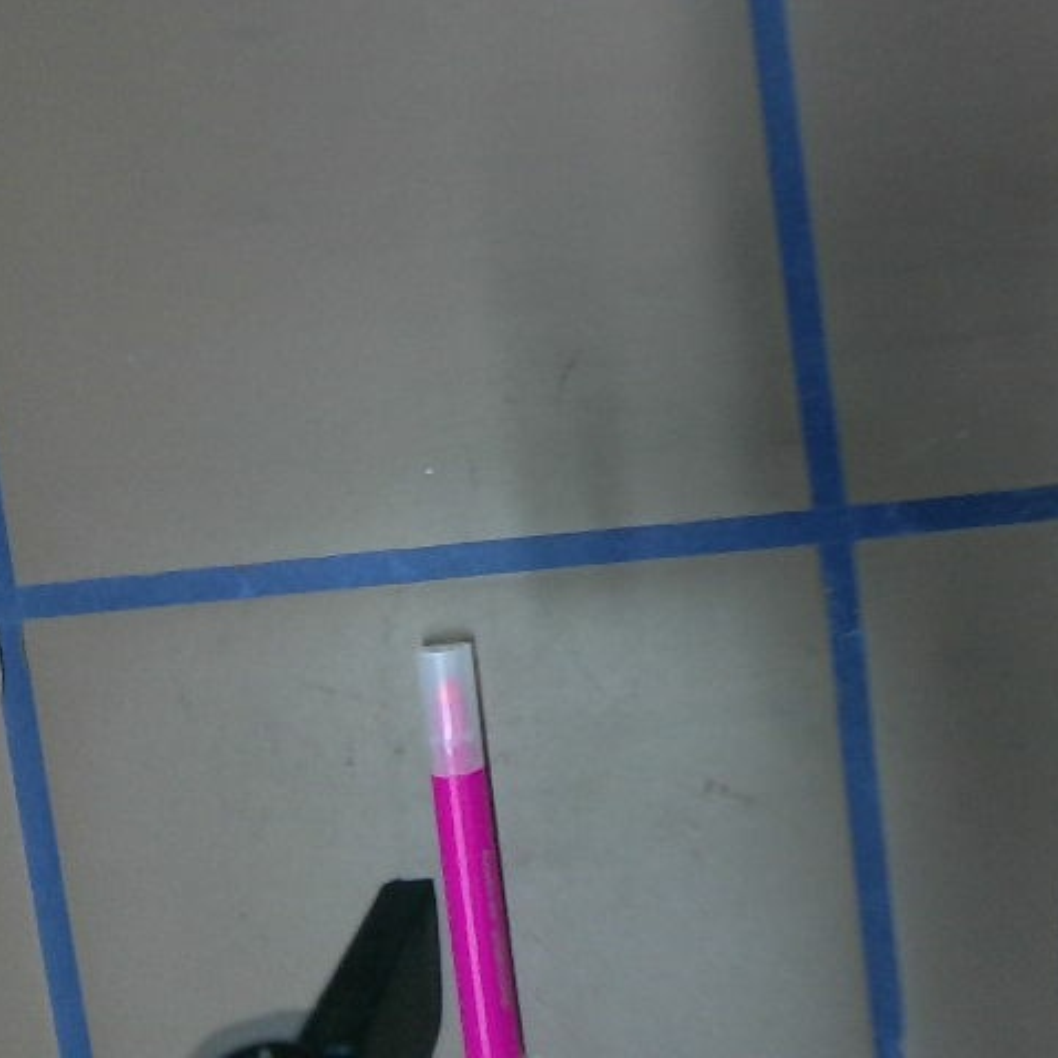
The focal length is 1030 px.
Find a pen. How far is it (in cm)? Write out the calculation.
Location: (474, 901)
Endpoints: (442, 854), (496, 847)
Apparent span = √((496 - 442)² + (854 - 847)²) = 54 px
True span ≈ 1.5 cm
Distance = focal length × true span / apparent span = 1030 × 1.5 / 54 = 28.6 cm
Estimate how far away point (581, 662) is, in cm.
28.6
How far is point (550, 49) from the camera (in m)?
0.273
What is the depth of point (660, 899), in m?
0.291
